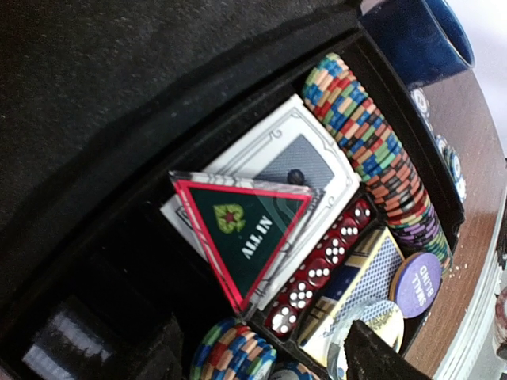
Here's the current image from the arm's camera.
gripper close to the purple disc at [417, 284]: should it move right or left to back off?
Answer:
left
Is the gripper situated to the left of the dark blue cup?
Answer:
Yep.
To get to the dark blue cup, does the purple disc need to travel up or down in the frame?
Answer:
up
